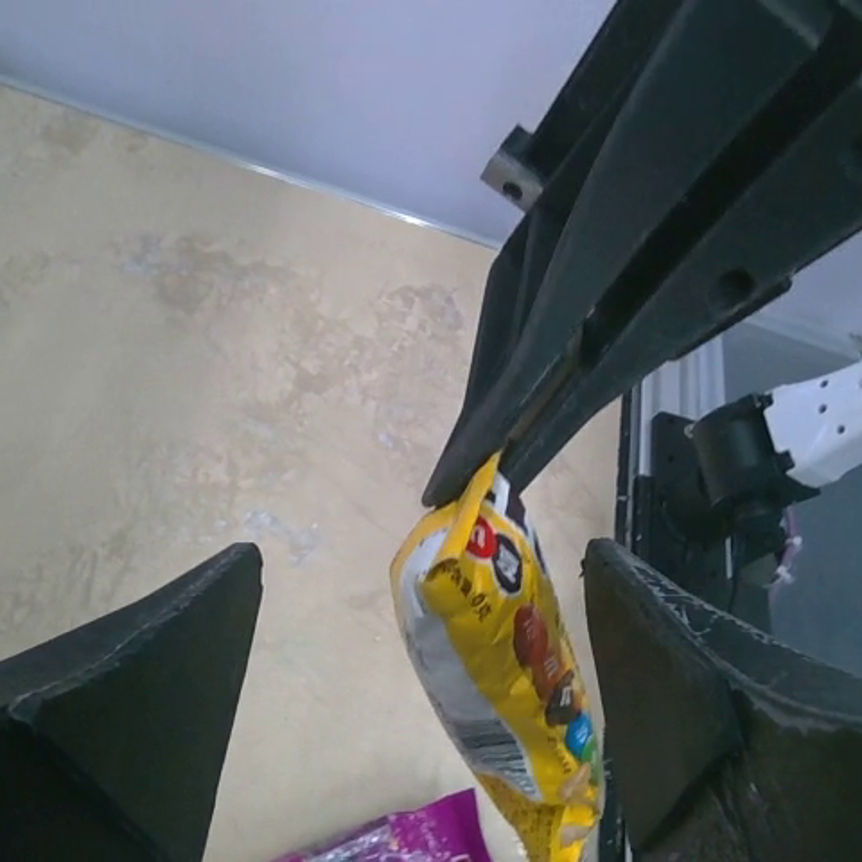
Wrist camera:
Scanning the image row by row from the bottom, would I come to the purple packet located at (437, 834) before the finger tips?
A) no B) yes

B) yes

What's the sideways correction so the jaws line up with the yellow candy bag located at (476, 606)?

Right: 1.1cm

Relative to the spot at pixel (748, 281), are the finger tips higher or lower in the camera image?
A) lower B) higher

A) lower

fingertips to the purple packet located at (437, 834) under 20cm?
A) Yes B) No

B) No

